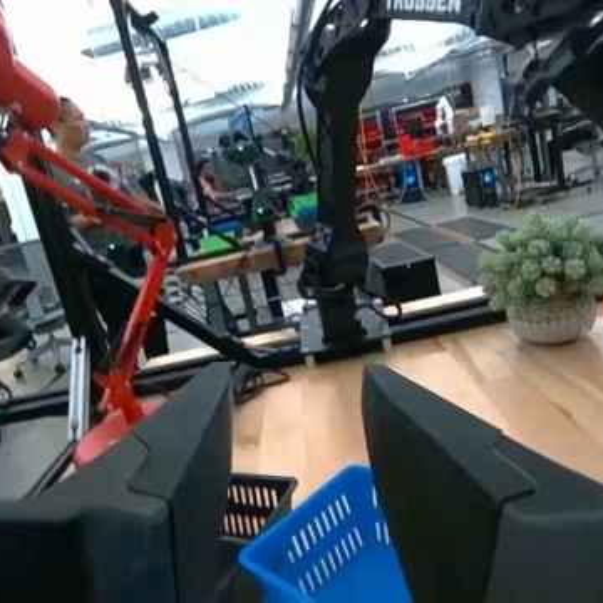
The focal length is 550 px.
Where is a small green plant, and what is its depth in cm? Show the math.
Position in the image: (550, 268)
Edges: (541, 216), (551, 302)
Size in pixels = sqrt((551 - 541)^2 + (302 - 216)^2) = 87 px
True size: about 10.1 cm
Distance = focal length * true size / size in pixels = 550 * 10.1 / 87 = 63.9 cm
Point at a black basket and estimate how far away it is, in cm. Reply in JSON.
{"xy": [260, 493], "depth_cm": 41.2}
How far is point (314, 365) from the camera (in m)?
0.792
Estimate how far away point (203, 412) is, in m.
0.080
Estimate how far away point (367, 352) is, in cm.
78.4
